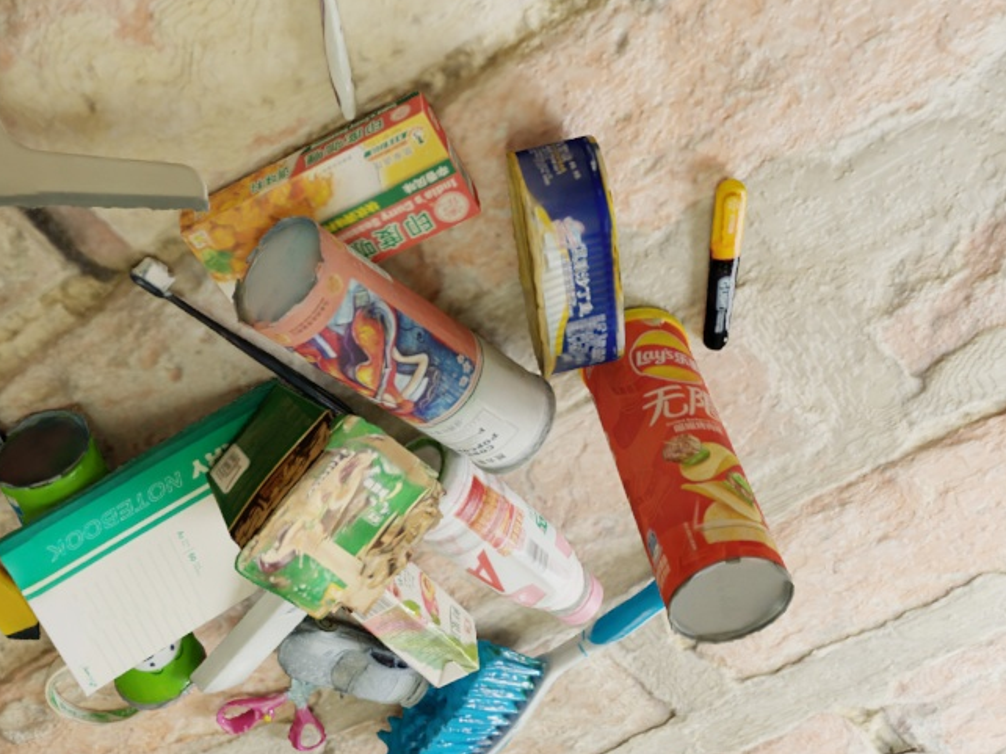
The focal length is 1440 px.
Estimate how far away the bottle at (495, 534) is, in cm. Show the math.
Opposite edges: (418, 456), (595, 577)
Real size across the line of sight ~ 14.8 cm
Size in the image = sqrt((595 - 418)**2 + (577 - 456)**2) = 214 px
Depth = focal length * real size / size in the image = 1440 * 14.8 / 214 = 99.6 cm
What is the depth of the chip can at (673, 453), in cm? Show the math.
Opposite edges: (626, 313), (762, 629)
Real size across the line of sight ~ 20.2 cm
Size in the image = sqrt((762 - 626)**2 + (629 - 313)**2) = 344 px
Depth = focal length * real size / size in the image = 1440 * 20.2 / 344 = 84.6 cm
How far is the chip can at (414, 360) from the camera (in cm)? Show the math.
Opposite edges: (250, 253), (539, 450)
Real size across the line of sight ~ 20.5 cm
Size in the image = sqrt((539 - 250)**2 + (450 - 253)**2) = 350 px
Depth = focal length * real size / size in the image = 1440 * 20.5 / 350 = 84.3 cm
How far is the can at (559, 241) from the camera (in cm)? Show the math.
Opposite edges: (553, 142), (585, 366)
Real size across the line of sight ~ 13.0 cm
Size in the image = sqrt((585 - 553)**2 + (366 - 142)**2) = 226 px
Depth = focal length * real size / size in the image = 1440 * 13.0 / 226 = 82.8 cm
